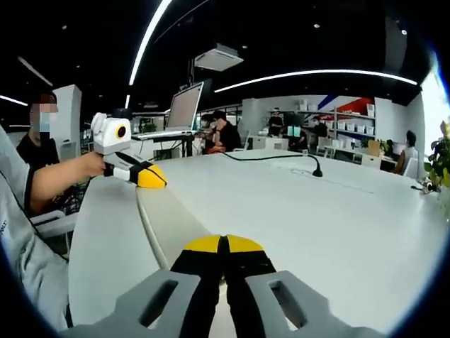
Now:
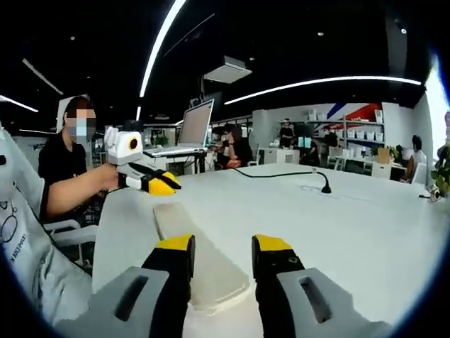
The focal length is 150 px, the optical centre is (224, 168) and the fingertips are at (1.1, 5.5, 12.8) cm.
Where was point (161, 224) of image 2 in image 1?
[146, 211]
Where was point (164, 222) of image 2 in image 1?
[148, 209]
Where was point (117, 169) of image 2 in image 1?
[103, 159]
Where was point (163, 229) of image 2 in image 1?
[147, 215]
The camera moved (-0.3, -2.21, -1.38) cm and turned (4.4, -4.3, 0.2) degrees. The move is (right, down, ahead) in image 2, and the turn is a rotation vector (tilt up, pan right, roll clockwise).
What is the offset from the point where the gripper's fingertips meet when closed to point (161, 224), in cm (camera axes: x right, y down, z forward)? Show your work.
Match in image 1: (146, 211)
Lens distortion: too large to triangulate
Estimated depth ≈ 21.0 cm
Right of the camera ≈ -9.8 cm
Down from the camera ≈ 8.8 cm
From the fingertips = (right, down, depth) − fingertips = (-9.8, 8.8, 21.0) − (1.1, 5.5, 12.8) = (-10.9, 3.3, 8.2) cm
Would the fingertips close on that exact spot? no
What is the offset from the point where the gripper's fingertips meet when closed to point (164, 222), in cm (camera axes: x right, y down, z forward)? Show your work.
Match in image 1: (148, 209)
Lens distortion: too large to triangulate
Estimated depth ≈ 21.6 cm
Right of the camera ≈ -9.7 cm
Down from the camera ≈ 8.7 cm
From the fingertips = (right, down, depth) − fingertips = (-9.7, 8.7, 21.6) − (1.1, 5.5, 12.8) = (-10.8, 3.2, 8.8) cm
Would the fingertips close on that exact spot? no
